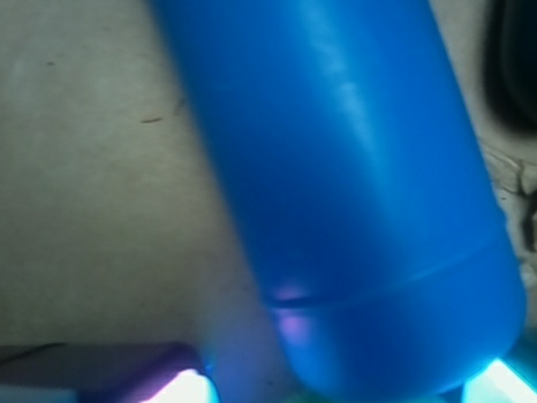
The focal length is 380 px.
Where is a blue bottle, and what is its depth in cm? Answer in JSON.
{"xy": [309, 54], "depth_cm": 3.4}
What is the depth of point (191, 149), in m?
0.06
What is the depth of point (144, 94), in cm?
5.4
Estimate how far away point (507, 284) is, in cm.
4.1
